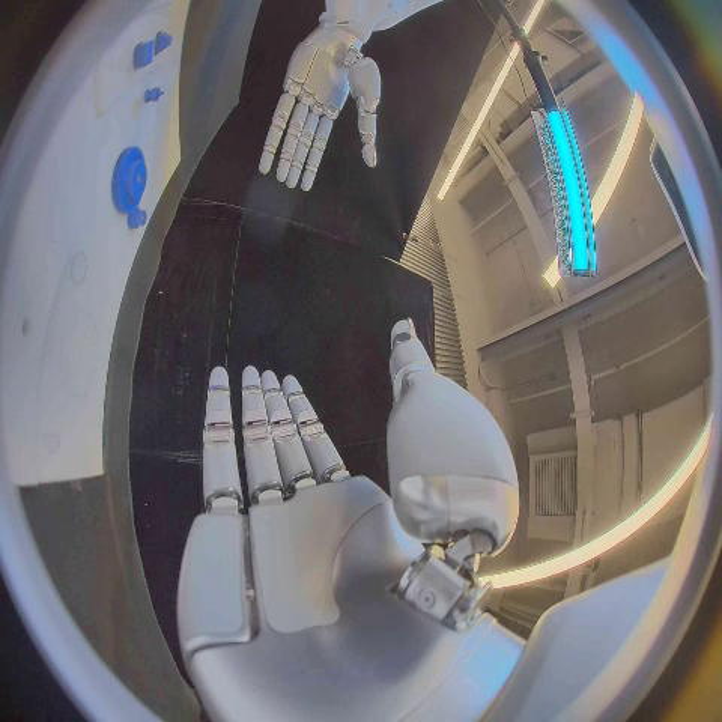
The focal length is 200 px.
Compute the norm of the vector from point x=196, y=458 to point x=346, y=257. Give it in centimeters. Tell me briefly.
Straight-line distance, point x=196, y=458 to point x=346, y=257: 92.0 centimetres.

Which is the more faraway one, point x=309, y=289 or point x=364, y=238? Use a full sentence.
Looking at point x=309, y=289 and point x=364, y=238, the one further back is point x=364, y=238.

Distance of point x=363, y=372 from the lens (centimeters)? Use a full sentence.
From the lens, point x=363, y=372 is about 89.3 centimetres away.

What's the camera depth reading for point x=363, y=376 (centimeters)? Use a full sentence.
The picture puts point x=363, y=376 at a depth of 89.0 centimetres.

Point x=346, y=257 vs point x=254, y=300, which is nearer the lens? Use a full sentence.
The nearer to the camera, of point x=346, y=257 and point x=254, y=300, is point x=254, y=300.

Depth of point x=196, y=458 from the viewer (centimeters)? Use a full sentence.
The range from the camera to point x=196, y=458 is 54.2 centimetres.

